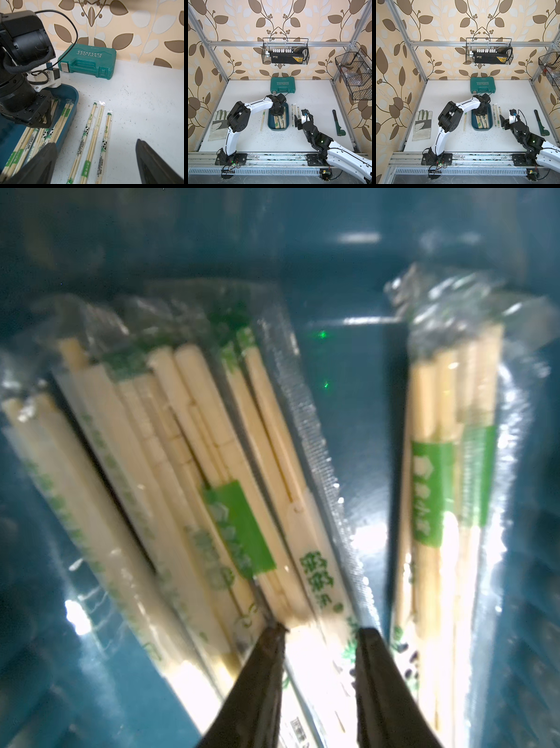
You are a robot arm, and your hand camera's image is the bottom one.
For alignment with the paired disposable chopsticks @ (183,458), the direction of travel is left.
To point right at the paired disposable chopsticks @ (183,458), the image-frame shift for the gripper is up.
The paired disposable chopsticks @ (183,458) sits 0.072 m from the camera.
